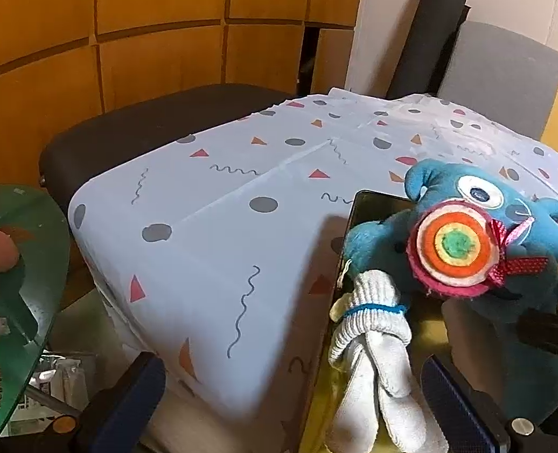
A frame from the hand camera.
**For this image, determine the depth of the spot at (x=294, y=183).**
0.405 metres

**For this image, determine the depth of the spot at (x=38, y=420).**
0.370 metres

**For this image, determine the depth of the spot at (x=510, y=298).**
0.151 metres

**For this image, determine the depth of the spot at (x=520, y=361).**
0.141 metres

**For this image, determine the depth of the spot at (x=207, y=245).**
0.300 metres

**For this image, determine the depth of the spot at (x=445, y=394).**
0.082 metres

